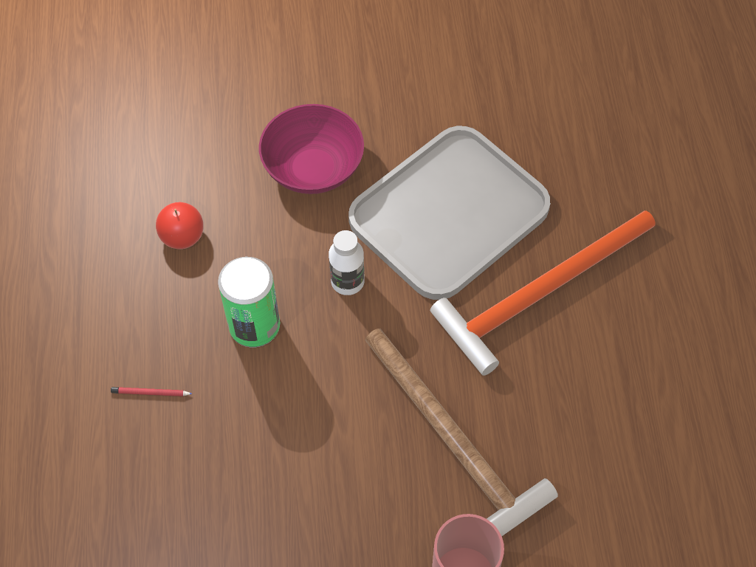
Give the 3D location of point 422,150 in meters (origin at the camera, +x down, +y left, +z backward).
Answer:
(-0.183, -0.061, -1.743)

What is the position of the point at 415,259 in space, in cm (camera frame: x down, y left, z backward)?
(-3.2, -4.9, -167.1)

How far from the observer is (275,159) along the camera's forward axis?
5.695 feet

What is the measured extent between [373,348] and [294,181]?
11.21 inches

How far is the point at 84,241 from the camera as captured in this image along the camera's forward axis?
1.693 meters

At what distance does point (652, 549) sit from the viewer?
1.477 meters

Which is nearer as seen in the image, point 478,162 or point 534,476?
point 534,476

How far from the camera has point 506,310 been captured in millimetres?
1608

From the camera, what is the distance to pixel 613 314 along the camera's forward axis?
163.1 cm

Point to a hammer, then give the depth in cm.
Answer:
(531, 293), 161.9 cm

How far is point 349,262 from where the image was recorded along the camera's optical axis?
1584 millimetres

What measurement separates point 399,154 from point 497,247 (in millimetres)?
201

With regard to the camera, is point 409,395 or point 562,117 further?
point 562,117

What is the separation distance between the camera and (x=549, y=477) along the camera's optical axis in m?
1.522

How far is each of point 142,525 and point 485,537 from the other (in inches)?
15.97

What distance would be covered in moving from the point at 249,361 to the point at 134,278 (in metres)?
0.198

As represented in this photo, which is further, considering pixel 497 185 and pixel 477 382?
pixel 497 185

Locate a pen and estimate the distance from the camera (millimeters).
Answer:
(149, 391), 1574 millimeters

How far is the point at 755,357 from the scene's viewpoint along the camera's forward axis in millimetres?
1599
